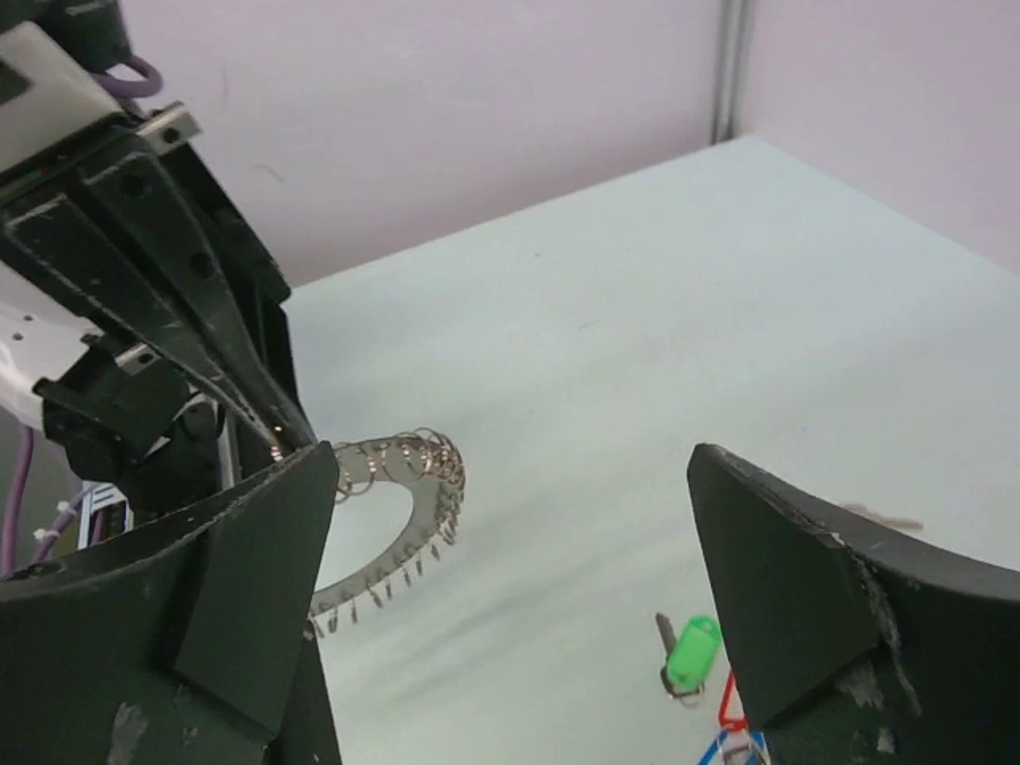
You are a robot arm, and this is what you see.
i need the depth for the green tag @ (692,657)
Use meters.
Around 0.38 meters
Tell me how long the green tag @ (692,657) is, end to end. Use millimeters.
Around 50 millimeters
